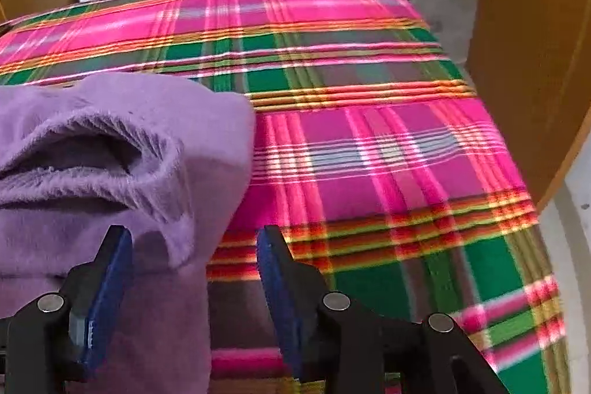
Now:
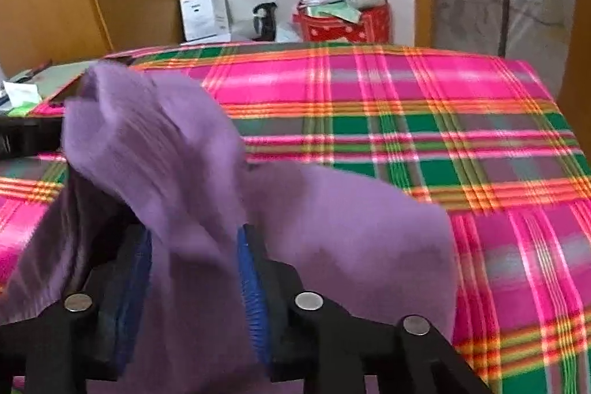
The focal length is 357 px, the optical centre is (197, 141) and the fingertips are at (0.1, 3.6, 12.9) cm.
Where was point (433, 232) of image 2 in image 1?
[225, 121]
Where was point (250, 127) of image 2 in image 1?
[92, 64]
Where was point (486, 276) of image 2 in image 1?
[310, 166]
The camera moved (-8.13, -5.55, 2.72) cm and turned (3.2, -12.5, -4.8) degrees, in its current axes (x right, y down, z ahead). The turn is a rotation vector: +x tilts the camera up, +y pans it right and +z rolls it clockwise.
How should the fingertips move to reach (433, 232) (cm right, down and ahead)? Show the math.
Same point in image 1: (225, 121)
Lens distortion: too large to triangulate
Depth ≈ 17.0 cm
Right of the camera ≈ 13.8 cm
Down from the camera ≈ 5.4 cm
Offset = (right, down, depth) − fingertips = (13.8, 5.4, 17.0) − (0.1, 3.6, 12.9) = (13.7, 1.8, 4.1) cm
Is that point where the fingertips would close? no
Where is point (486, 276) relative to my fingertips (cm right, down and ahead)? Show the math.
Same point in image 1: (310, 166)
Lens distortion: too large to triangulate
Depth ≈ 16.9 cm
Right of the camera ≈ 19.6 cm
Down from the camera ≈ 9.2 cm
Offset = (right, down, depth) − fingertips = (19.6, 9.2, 16.9) − (0.1, 3.6, 12.9) = (19.5, 5.6, 4.0) cm
Is that point where the fingertips would close? no
